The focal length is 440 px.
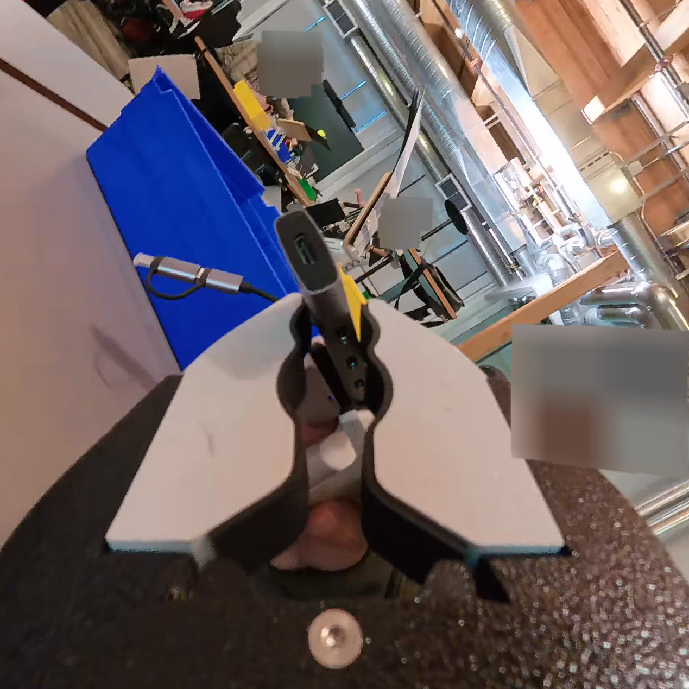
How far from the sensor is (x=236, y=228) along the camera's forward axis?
321mm

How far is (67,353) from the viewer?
0.768ft

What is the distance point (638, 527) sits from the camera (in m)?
0.066

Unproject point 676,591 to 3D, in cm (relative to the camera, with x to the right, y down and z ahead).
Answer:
(4.3, 3.2, 5.8)

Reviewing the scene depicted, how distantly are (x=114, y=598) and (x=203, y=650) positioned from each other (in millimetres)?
16

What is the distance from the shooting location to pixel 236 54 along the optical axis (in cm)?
314.1

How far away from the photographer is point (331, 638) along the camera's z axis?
0.052 metres

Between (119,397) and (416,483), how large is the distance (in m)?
0.229

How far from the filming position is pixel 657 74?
10.516 ft

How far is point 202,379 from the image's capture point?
0.092 m

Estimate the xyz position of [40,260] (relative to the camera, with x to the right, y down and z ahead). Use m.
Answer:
(-0.182, -0.050, 0.258)

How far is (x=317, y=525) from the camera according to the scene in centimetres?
21.3

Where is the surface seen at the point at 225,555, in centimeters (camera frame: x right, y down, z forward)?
(-1.8, 3.1, 6.5)

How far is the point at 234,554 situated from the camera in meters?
0.066
